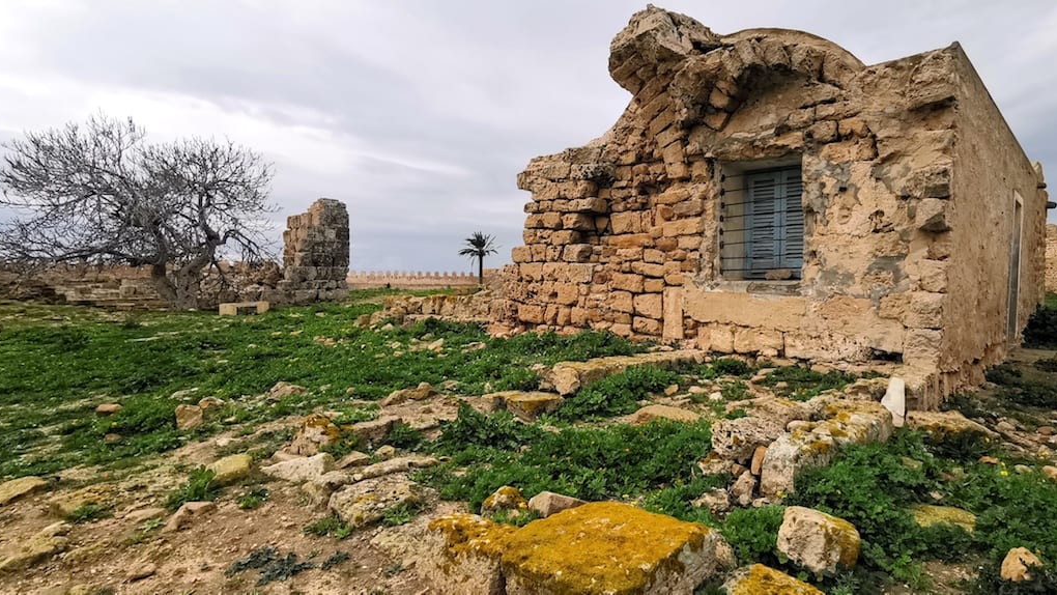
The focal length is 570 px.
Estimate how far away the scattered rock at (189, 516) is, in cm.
336.1
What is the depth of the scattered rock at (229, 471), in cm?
401.2
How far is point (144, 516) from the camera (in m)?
3.441
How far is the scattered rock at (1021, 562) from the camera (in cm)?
253.5
